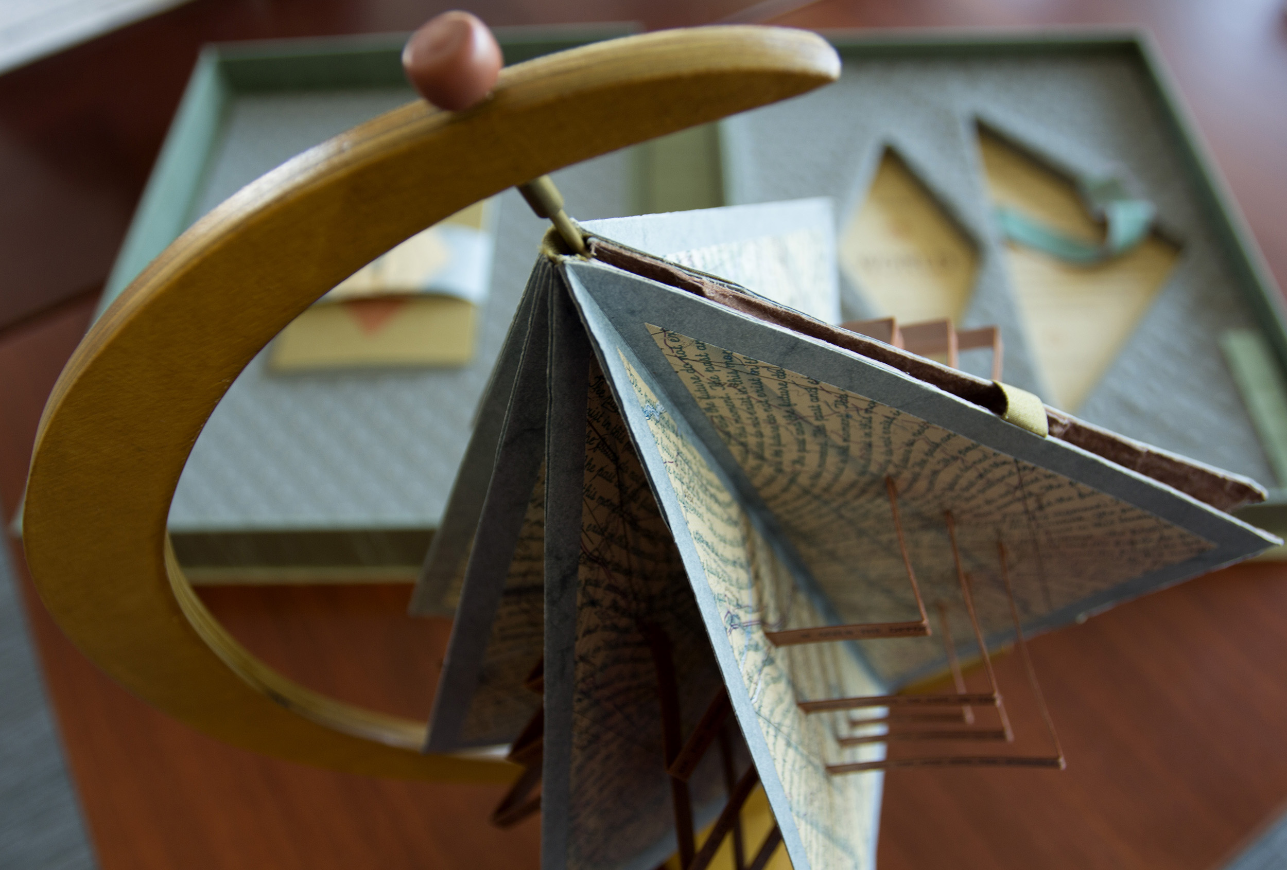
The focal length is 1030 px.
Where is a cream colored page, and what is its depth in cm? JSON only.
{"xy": [933, 480], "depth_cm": 30.2}
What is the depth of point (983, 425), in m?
0.273
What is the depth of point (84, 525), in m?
0.277
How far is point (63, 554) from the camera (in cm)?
28.3
